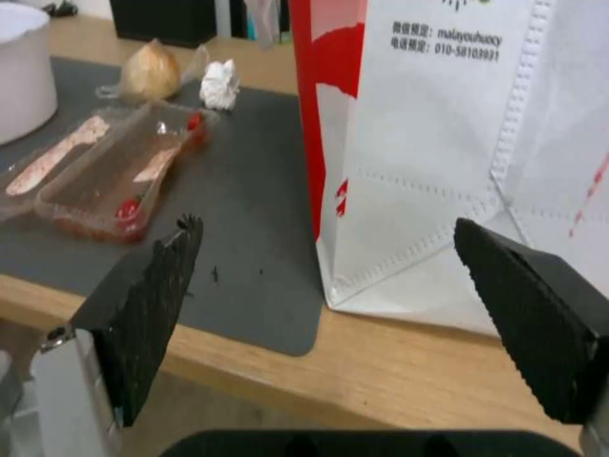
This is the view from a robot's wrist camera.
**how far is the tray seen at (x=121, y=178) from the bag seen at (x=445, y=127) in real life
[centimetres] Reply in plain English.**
About 34.5 cm apart.

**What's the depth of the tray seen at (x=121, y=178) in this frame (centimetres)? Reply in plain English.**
Looks like 35.9 cm.

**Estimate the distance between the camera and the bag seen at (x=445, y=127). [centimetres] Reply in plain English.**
Maybe 18.6 cm.

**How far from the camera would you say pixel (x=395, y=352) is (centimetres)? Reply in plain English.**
Around 24.0 cm.

